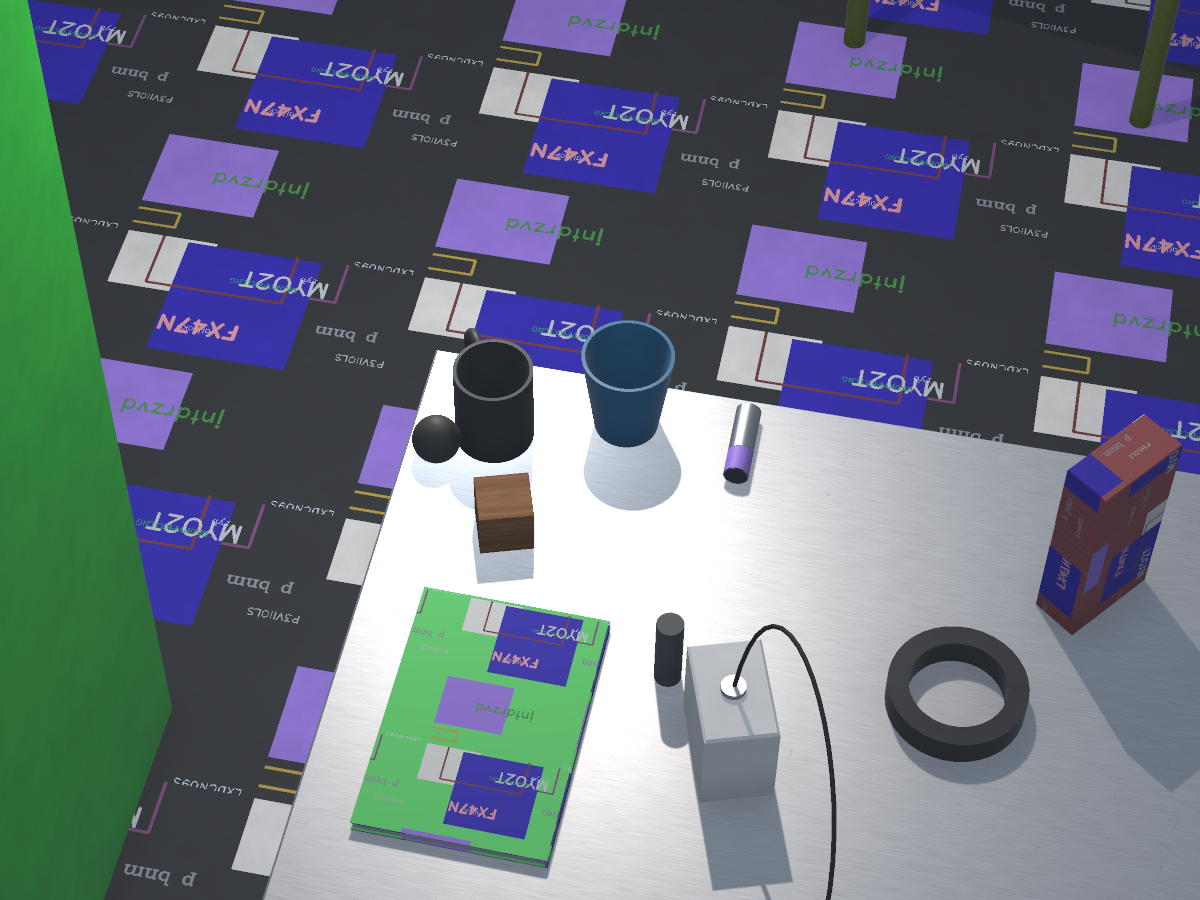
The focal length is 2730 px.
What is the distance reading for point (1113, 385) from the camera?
124.88 inches

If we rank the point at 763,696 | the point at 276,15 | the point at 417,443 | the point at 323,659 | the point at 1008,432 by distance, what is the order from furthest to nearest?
1. the point at 276,15
2. the point at 1008,432
3. the point at 323,659
4. the point at 417,443
5. the point at 763,696

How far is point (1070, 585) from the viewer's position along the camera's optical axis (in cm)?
209.9

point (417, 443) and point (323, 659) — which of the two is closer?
point (417, 443)

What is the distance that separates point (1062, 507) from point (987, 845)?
0.26 m

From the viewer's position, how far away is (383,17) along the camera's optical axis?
139.59 inches

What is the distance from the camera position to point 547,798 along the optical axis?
2027 millimetres

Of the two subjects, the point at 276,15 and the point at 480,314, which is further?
the point at 276,15

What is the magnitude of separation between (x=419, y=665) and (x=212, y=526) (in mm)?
979

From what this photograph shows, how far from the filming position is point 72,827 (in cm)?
258.9

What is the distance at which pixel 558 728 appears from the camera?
2.07m

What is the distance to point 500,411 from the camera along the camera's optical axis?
2.19 m

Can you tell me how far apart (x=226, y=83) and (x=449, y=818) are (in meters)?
1.67

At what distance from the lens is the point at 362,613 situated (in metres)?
2.14

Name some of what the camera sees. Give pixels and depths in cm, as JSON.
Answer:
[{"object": "cup", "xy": [627, 380], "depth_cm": 226.3}]

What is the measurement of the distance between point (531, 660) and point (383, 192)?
1353mm

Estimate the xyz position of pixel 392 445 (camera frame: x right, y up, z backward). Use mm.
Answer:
(-236, 5, -3105)

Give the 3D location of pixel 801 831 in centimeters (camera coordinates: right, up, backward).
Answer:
(14.9, -28.3, -202.4)
